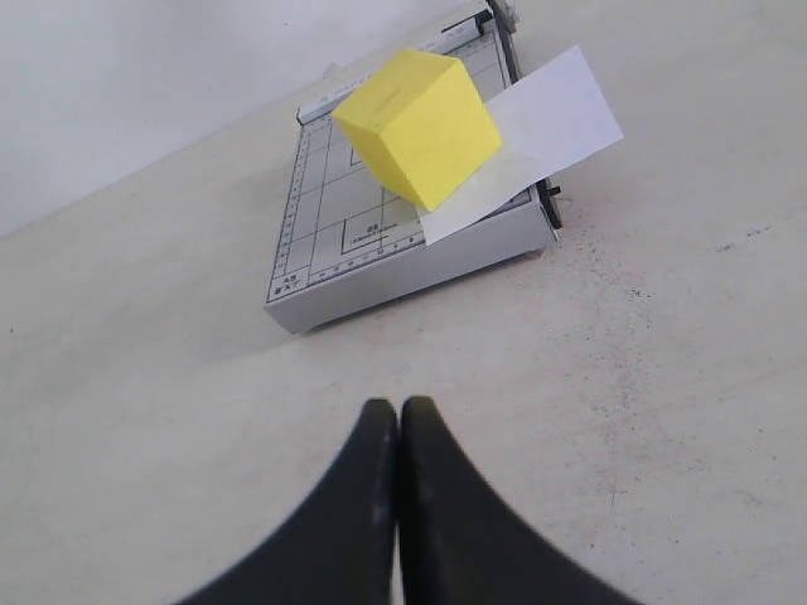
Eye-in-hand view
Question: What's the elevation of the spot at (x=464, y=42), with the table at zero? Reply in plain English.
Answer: Measured up from the table, the spot at (x=464, y=42) is at 39 mm.

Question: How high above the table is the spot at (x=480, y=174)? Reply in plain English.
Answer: Relative to the table, the height of the spot at (x=480, y=174) is 43 mm.

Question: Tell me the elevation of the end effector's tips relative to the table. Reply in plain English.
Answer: The tool tip's height over the table is 156 mm.

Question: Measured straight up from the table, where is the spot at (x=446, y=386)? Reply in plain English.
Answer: The spot at (x=446, y=386) is 0 mm above the table.

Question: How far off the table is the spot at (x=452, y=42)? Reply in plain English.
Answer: Relative to the table, the height of the spot at (x=452, y=42) is 43 mm.

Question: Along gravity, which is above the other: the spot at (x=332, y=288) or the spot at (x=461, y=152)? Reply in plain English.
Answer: The one that's higher is the spot at (x=461, y=152).

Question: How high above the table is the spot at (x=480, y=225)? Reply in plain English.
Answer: Measured up from the table, the spot at (x=480, y=225) is at 37 mm.

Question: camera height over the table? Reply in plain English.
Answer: The lens's height over the table is 251 mm.

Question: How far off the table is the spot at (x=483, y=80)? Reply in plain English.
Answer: Relative to the table, the height of the spot at (x=483, y=80) is 38 mm.

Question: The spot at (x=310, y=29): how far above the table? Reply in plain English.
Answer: Relative to the table, the height of the spot at (x=310, y=29) is 50 mm.

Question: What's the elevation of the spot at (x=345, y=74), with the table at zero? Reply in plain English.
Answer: Measured up from the table, the spot at (x=345, y=74) is at 0 mm.

